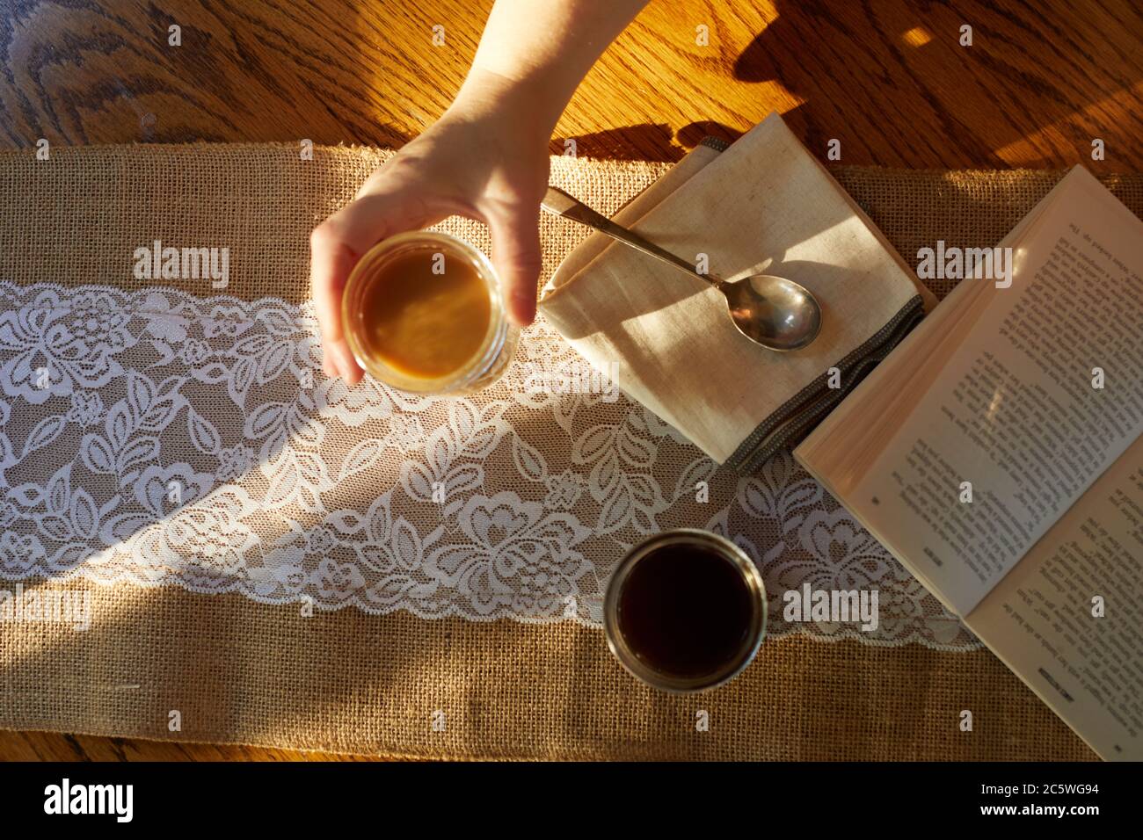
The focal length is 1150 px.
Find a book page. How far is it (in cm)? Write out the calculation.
Location: (901, 379)
Edges: (819, 479), (1066, 177)
Size in the image = sqrt((1066 - 819)^2 + (479 - 177)^2) = 390 px
True size: about 19.1 cm
Depth = focal length * true size / size in the image = 1150 * 19.1 / 390 = 56.3 cm
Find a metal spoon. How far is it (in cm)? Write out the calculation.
Location: (746, 296)
Edges: (544, 196), (816, 333)
Size in the image = sqrt((816 - 544)^2 + (333 - 196)^2) = 305 px
True size: about 14.9 cm
Depth = focal length * true size / size in the image = 1150 * 14.9 / 305 = 56.2 cm
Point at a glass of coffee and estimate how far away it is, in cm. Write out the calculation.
Location: (426, 315)
Edges: (355, 265), (504, 368)
Size in the image = sqrt((504 - 355)^2 + (368 - 265)^2) = 181 px
True size: about 8.3 cm
Depth = focal length * true size / size in the image = 1150 * 8.3 / 181 = 52.7 cm
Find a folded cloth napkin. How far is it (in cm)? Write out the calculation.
Location: (694, 315)
Edges: (567, 339), (896, 254)
Size in the image = sqrt((896 - 567)^2 + (339 - 254)^2) = 340 px
True size: about 16.9 cm
Depth = focal length * true size / size in the image = 1150 * 16.9 / 340 = 57.2 cm
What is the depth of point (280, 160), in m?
0.595
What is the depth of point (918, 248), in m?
0.585
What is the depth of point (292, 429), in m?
0.578
